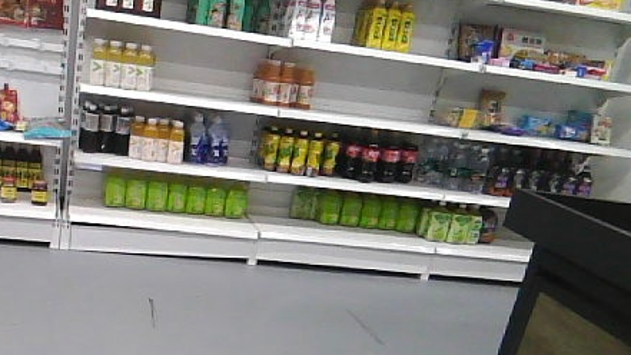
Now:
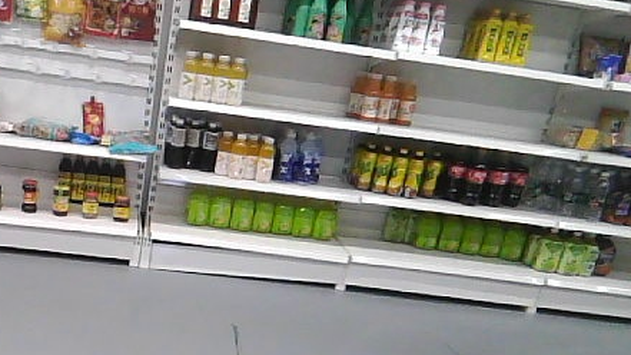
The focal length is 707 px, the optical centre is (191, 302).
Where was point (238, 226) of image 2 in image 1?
[153, 207]
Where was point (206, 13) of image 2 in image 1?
[112, 2]
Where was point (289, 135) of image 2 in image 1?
[197, 119]
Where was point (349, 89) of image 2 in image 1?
[252, 75]
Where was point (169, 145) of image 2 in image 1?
[83, 130]
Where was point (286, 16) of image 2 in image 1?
[190, 6]
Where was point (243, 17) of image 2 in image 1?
[148, 7]
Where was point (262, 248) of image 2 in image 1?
[177, 227]
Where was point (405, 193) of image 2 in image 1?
[307, 173]
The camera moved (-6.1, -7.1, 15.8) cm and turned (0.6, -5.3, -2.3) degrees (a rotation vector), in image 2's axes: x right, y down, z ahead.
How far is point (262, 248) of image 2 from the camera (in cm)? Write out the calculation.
In image 1: (177, 227)
Lens distortion: small
Without the rotation = (177, 227) rotated by (-0.6, 5.3, 2.3) degrees = (245, 235)
Shift in x = 245 - 262 = -17 px
Pixels from centre = 245 - 191 = 54 px
Depth = (focal length * move right - pixels from centre * move ahead) / shift = (707 * (-6.1) - 54 * 15.8) / (-17) = (-4312.7 - 853.2) / (-17) = -5165.9 / (-17) = 303.9 cm
